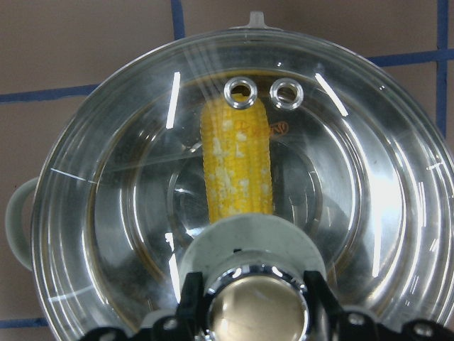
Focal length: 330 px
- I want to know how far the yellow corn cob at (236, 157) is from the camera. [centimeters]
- roughly 22.4 centimetres
